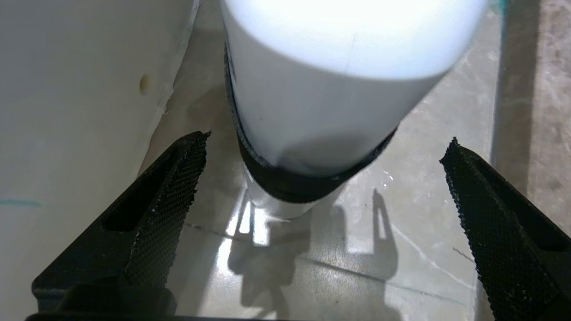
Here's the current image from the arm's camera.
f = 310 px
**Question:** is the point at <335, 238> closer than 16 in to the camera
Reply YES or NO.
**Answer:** YES

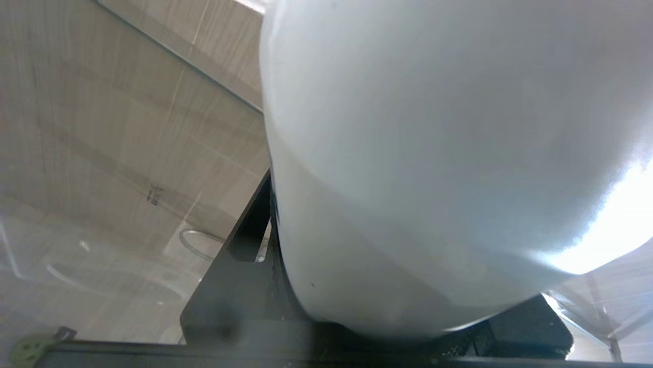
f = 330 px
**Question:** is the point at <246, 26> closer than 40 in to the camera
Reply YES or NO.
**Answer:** YES

